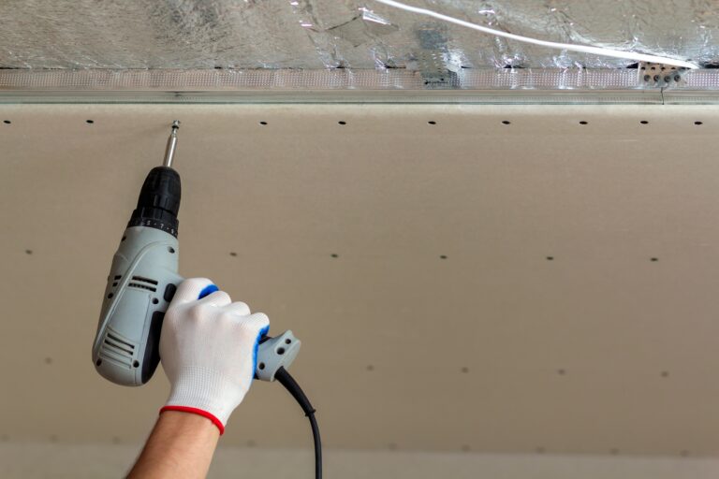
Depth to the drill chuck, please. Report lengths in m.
I'd say 1.40 meters.
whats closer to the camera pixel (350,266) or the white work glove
It looks like the white work glove is nearer.
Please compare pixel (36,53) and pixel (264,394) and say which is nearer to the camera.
It looks like pixel (36,53) is nearer.
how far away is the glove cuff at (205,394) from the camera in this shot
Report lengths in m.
Estimated at 1.33 meters.
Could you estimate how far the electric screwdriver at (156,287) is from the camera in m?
1.37 meters.
